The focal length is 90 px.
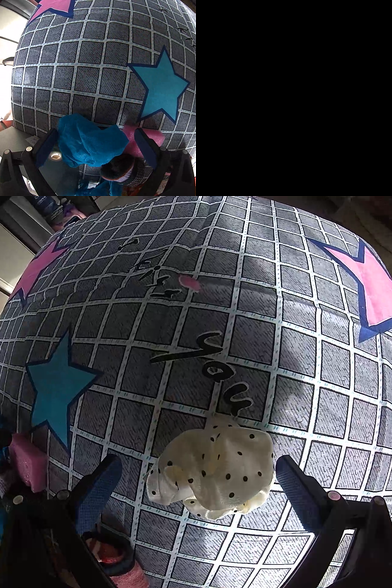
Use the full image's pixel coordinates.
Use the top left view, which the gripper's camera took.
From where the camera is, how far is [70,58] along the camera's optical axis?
0.13m

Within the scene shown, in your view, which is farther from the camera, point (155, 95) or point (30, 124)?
point (30, 124)

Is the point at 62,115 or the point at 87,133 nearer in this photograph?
the point at 87,133

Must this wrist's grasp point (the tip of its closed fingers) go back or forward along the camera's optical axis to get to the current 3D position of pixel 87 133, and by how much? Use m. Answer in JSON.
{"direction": "back", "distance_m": 0.033}

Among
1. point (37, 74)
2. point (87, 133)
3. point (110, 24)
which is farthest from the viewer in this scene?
point (37, 74)

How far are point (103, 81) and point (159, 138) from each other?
11.8 cm

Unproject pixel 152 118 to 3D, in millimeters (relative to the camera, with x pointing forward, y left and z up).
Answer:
(127, -88, -31)

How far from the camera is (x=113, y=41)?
0.395ft

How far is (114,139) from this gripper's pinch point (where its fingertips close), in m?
0.04

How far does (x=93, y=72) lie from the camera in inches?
5.12

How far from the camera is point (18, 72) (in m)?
0.14

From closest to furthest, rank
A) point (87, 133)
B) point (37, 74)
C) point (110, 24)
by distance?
point (87, 133) → point (110, 24) → point (37, 74)

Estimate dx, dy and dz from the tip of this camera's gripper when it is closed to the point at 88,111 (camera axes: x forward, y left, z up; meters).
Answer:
(0.009, 0.011, 0.022)

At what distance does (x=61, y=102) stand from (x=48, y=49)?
10.3 cm

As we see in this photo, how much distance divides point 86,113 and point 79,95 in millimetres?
29

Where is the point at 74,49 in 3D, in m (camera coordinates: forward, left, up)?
(0.129, 0.036, 0.077)

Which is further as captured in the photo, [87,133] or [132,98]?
[132,98]

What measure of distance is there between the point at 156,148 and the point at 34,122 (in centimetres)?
20.8

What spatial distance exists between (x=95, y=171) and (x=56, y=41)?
0.872ft

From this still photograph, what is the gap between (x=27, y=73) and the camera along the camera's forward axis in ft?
0.47

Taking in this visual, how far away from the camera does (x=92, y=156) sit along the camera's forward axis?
8.4cm

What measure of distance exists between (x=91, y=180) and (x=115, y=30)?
31.1 cm

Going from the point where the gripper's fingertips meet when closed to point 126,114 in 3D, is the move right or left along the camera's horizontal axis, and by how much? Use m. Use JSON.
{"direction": "right", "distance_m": 0.045}

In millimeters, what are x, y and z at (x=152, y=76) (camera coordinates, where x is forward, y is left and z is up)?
(121, -82, 33)

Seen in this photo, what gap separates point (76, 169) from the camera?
0.481 ft

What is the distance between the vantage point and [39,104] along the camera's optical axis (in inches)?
5.83

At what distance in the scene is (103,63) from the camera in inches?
4.98
